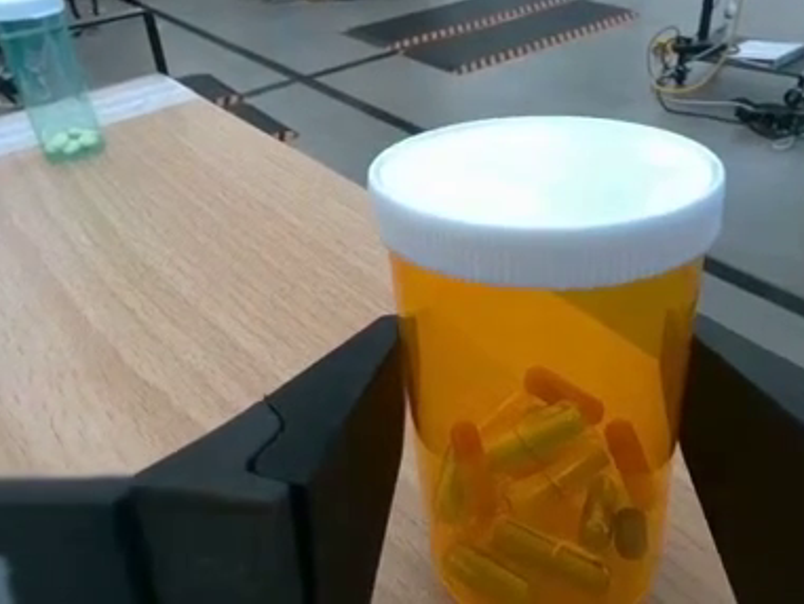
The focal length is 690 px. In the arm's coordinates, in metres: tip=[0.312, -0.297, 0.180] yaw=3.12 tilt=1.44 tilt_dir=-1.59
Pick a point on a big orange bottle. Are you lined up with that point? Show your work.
Big orange bottle: at (543, 351)
Where the gripper would land if lowered vertically: (542, 351)
Error right in the picture: about -0.002 m
Error up in the picture: about -0.020 m
Picture right, in the arm's axes = (cos(yaw), sin(yaw)) = (cos(3.12), sin(3.12)) = (-1.000, 0.022)
Picture up, in the arm's axes = (-sin(yaw), cos(yaw)) = (-0.022, -1.000)
Move = error right * picture right + error up * picture up = -0.002 * (-1.000, 0.022) + (-0.020) * (-0.022, -1.000) = (0.002, 0.020) m
Goal = tip + move = (0.312, -0.297) + (0.002, 0.020) = (0.314, -0.277) m
Distance to move = sqrt(0.002^2 + 0.020^2) = 0.02010 m
Lined up (within 0.02 m)? 0.02010 >= 0.02, so no
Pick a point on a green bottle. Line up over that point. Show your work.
Green bottle: at (39, 66)
Where the gripper would land if lowered vertically: (542, 351)
Error right in the picture: about -0.174 m
Error up in the picture: about 0.166 m
Picture right, in the arm's axes = (cos(yaw), sin(yaw)) = (cos(3.12), sin(3.12)) = (-1.000, 0.022)
Picture up, in the arm's axes = (-sin(yaw), cos(yaw)) = (-0.022, -1.000)
Move = error right * picture right + error up * picture up = -0.174 * (-1.000, 0.022) + 0.166 * (-0.022, -1.000) = (0.170, -0.170) m
Goal = tip + move = (0.312, -0.297) + (0.170, -0.170) = (0.482, -0.467) m
Distance to move = sqrt(0.170^2 + (-0.170)^2) = 0.240 m
Lined up already (within 0.02 m)? 0.240 >= 0.02, so no
